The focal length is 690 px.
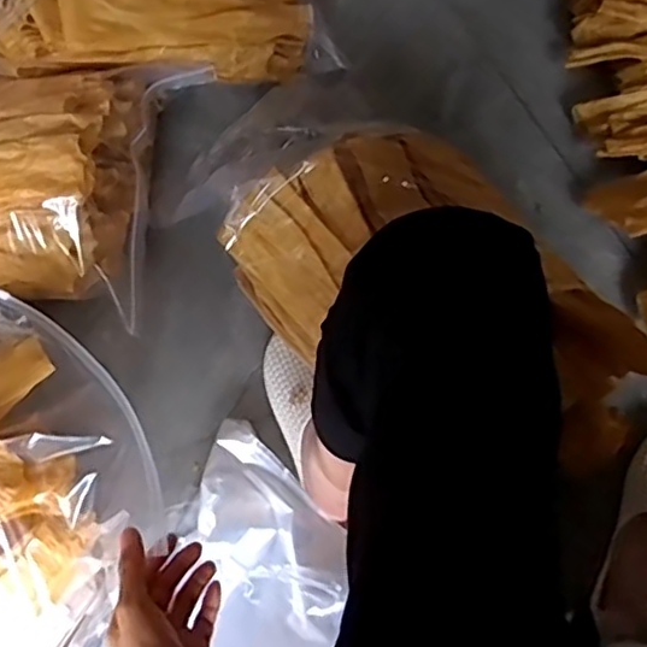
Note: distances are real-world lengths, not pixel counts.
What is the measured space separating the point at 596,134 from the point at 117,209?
66.4 cm

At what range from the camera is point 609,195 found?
3.055ft

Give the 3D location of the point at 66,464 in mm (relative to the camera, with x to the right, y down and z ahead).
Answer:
(-217, 115, 596)

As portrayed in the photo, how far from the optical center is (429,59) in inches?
40.10

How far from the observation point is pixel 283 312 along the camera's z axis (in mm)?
754

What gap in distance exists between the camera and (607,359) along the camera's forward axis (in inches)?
27.76

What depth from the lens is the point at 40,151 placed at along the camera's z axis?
2.302ft

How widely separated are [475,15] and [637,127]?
0.333m

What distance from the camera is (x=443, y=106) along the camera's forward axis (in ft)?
3.378

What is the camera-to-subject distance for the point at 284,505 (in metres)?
0.763

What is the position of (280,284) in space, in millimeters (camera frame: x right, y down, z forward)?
(-48, -45, 746)

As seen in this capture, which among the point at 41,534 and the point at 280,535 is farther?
the point at 280,535

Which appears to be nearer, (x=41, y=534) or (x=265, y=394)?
(x=41, y=534)

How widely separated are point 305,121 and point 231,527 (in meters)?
0.488

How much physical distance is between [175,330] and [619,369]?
1.596ft

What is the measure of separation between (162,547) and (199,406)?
0.961 ft

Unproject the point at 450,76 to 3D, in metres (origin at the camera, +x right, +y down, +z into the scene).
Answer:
(0.194, -0.381, 1.022)

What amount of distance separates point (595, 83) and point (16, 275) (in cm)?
82.9

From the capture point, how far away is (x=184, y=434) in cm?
81.7

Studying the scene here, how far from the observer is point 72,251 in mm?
726
